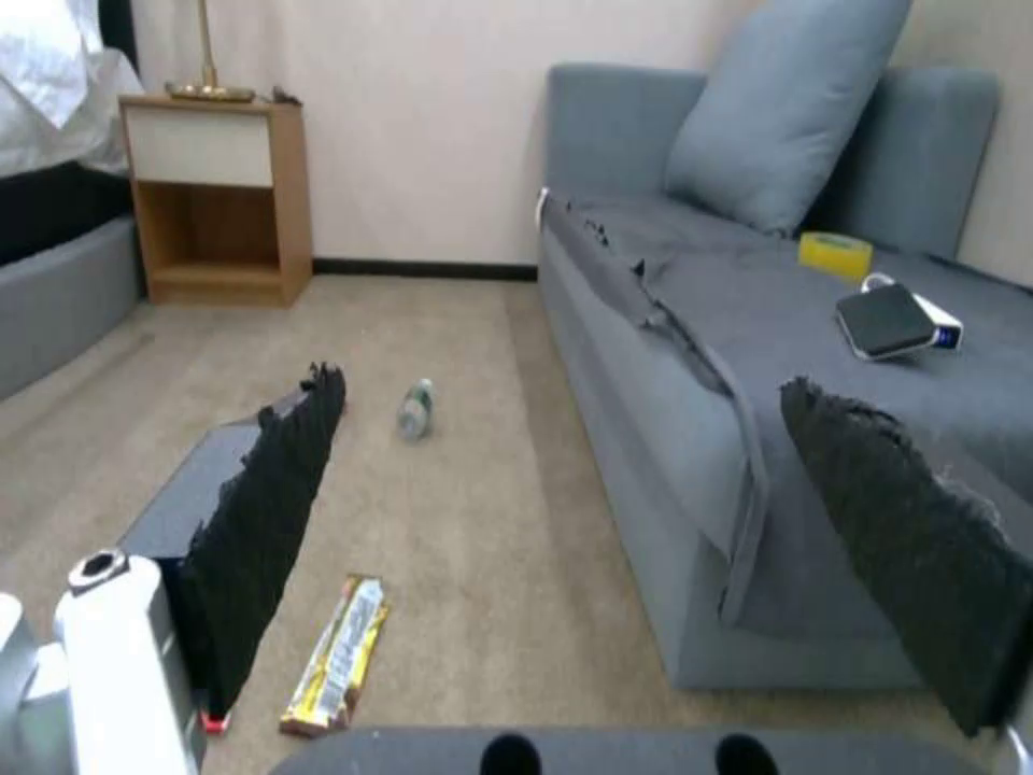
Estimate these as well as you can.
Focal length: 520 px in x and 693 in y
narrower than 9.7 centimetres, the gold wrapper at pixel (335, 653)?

Yes.

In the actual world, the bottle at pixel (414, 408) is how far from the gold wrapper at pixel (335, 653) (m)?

Approx. 0.468 metres.

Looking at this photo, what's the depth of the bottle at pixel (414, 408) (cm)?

Approx. 105.2 centimetres.

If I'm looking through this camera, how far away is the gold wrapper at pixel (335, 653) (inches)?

Approx. 25.0 inches.

